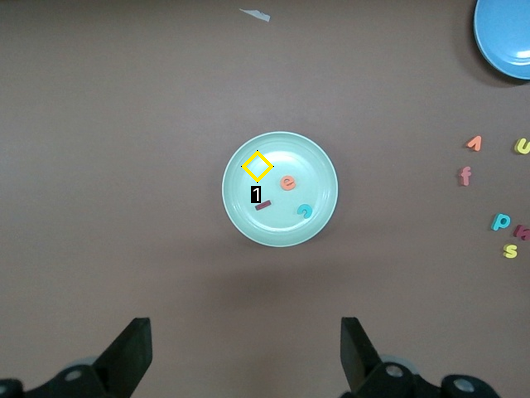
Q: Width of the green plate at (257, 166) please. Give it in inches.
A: 7.8 inches
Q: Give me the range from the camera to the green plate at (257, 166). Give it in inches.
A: 22.1 inches
